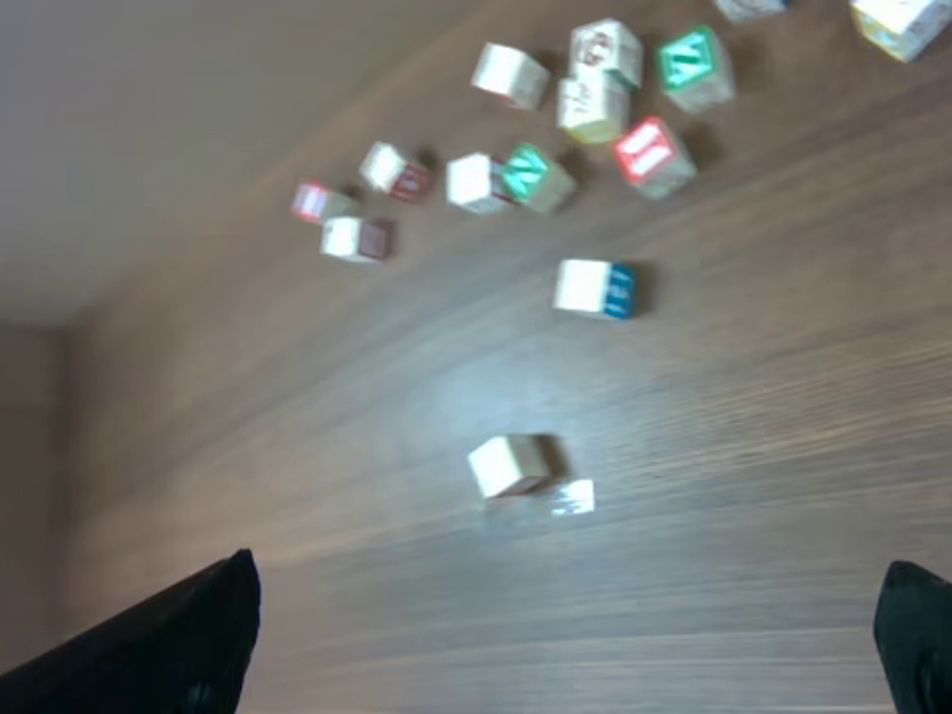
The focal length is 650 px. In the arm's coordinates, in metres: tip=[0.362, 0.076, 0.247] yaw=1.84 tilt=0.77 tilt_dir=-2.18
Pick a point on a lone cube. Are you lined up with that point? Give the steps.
Lone cube: at (514, 467)
Going straight down, the gripper lands at: (850, 491)
Gap right in the picture ~ -0.184 m
Gap up in the picture ~ 0.009 m
Picture right, in the arm's axes = (cos(yaw), sin(yaw)) = (cos(1.84), sin(1.84)) = (-0.266, 0.964)
Picture up, in the arm's axes = (-sin(yaw), cos(yaw)) = (-0.964, -0.266)
Move = gap right * picture right + gap up * picture up = -0.184 * (-0.266, 0.964) + 0.009 * (-0.964, -0.266) = (0.040, -0.180) m
Goal = tip + move = (0.362, 0.076) + (0.040, -0.180) = (0.402, -0.104) m
Length of the move = sqrt(0.040**2 + (-0.180)**2) = 0.184 m
Lined up (within 0.02 m)? 0.184 >= 0.02, so no
